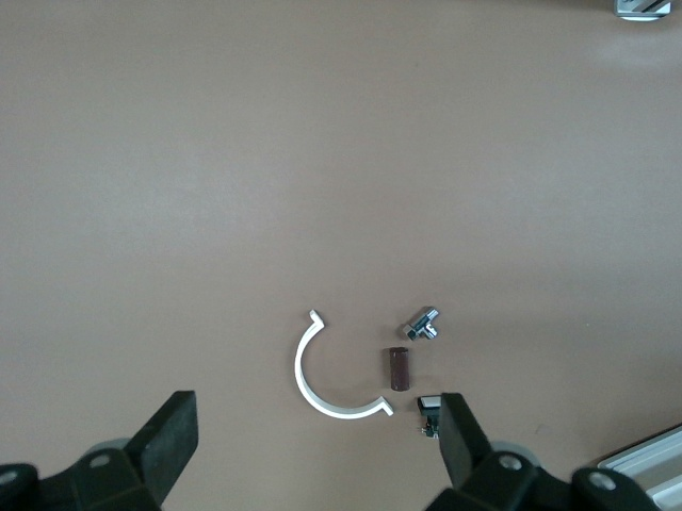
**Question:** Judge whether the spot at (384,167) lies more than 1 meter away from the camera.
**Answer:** no

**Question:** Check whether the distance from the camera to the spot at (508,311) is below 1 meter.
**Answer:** yes

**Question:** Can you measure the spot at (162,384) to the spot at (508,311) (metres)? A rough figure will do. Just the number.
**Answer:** 0.55

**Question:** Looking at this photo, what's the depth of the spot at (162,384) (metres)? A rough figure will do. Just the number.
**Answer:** 0.64

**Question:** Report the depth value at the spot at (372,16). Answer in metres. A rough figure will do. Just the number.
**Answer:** 0.61

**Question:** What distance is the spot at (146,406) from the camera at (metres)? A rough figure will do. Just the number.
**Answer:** 0.64

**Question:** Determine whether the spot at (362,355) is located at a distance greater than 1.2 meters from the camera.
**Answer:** no

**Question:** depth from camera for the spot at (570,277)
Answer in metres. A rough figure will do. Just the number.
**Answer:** 0.65

